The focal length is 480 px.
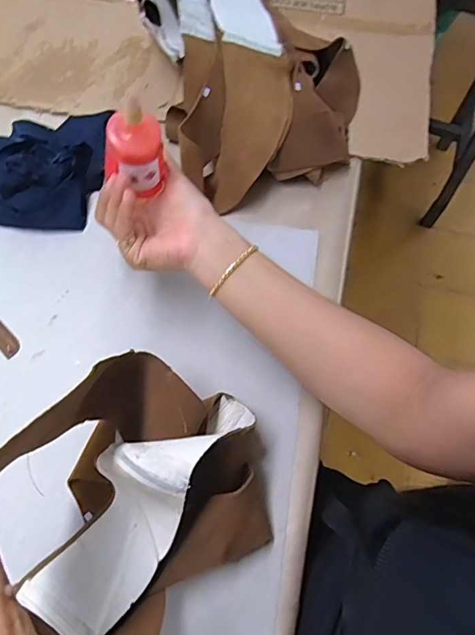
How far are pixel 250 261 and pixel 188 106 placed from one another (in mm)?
211

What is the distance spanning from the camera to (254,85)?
49.6cm

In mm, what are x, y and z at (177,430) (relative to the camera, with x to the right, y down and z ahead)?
(-46, 86, 362)

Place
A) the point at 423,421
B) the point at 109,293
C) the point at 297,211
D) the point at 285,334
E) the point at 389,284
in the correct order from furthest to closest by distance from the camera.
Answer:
the point at 389,284 → the point at 297,211 → the point at 109,293 → the point at 285,334 → the point at 423,421

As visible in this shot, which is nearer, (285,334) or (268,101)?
(285,334)

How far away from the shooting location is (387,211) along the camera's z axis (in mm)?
1444

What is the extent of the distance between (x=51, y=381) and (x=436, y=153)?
4.646ft

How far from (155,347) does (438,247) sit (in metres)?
1.208

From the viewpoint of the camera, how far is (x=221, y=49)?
484mm

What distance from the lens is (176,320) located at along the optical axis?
45.7 cm

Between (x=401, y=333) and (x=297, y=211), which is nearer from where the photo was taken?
(x=297, y=211)

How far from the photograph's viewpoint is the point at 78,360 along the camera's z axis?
435mm

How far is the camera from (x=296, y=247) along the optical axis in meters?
0.493

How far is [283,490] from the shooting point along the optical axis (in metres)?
0.408

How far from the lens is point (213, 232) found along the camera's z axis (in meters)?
0.403

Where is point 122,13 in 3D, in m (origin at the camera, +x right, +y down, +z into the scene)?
(-0.145, -0.381, 0.591)

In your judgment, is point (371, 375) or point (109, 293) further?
point (109, 293)

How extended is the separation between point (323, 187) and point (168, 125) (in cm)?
18.9

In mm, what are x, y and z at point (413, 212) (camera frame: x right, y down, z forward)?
(513, -308, 1455)

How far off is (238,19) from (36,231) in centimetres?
30.7

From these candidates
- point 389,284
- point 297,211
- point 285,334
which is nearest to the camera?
point 285,334

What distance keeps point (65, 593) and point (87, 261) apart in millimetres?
292

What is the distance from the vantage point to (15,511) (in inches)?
14.42
